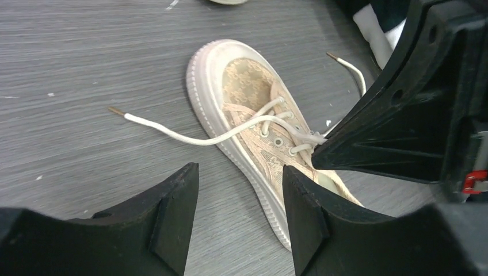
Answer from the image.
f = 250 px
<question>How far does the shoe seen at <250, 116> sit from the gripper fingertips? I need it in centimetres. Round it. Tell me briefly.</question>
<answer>The shoe seen at <250, 116> is located 9 centimetres from the end effector's fingertips.</answer>
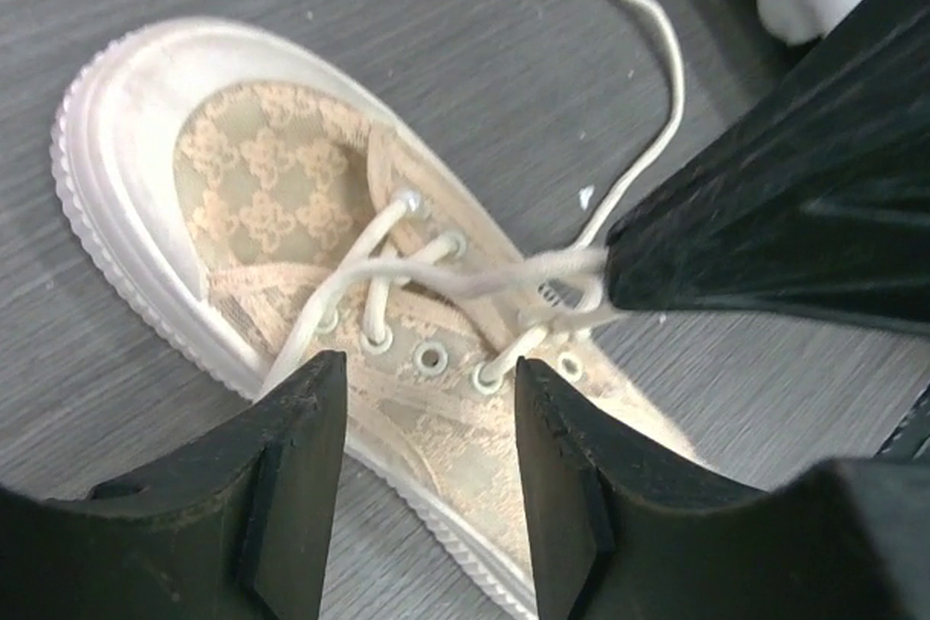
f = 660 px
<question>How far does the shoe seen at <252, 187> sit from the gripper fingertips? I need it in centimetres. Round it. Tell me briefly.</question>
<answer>The shoe seen at <252, 187> is located 7 centimetres from the end effector's fingertips.</answer>
